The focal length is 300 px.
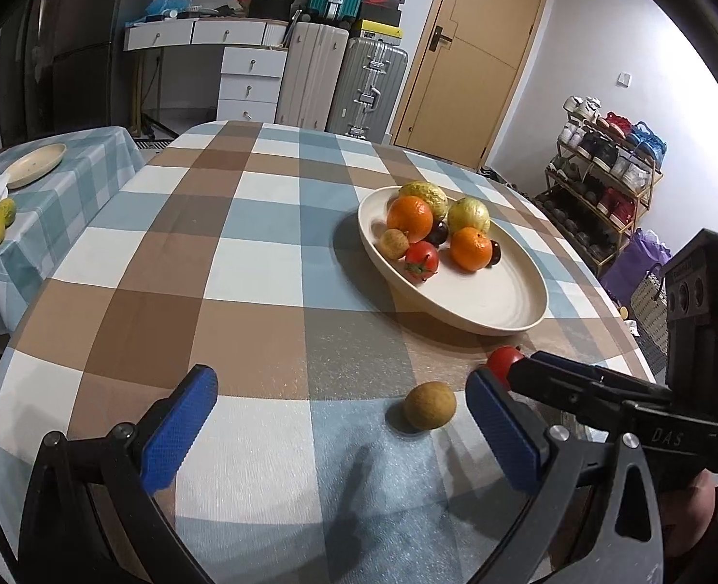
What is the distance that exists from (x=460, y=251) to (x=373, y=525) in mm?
225

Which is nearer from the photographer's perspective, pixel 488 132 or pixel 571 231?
pixel 571 231

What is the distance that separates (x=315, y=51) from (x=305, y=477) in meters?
1.720

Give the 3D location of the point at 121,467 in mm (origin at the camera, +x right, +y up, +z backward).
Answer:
(-57, -45, -45)

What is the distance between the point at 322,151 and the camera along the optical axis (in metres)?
0.403

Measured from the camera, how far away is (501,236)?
0.315m

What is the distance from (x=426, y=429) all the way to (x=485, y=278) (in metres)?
0.180

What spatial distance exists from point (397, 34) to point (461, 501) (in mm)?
1969

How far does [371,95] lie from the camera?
1400 millimetres

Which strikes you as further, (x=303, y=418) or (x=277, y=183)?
(x=277, y=183)

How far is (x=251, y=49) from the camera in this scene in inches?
43.10

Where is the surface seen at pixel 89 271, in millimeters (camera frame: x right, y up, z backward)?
(-195, 13, -149)

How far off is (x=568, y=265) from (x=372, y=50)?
1.504m

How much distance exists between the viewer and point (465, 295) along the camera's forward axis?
0.801 feet

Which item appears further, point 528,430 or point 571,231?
point 571,231

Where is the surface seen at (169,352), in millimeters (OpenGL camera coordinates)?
(-104, -34, -138)

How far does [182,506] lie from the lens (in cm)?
8.8

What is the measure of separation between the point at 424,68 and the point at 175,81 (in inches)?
71.38

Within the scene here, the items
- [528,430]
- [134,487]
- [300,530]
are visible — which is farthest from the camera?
[300,530]

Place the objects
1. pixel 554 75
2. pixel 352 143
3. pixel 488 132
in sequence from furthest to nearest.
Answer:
pixel 488 132 → pixel 554 75 → pixel 352 143

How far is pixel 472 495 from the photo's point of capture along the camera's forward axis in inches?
5.05

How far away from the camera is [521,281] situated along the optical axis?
0.282 m

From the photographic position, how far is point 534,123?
1810 mm
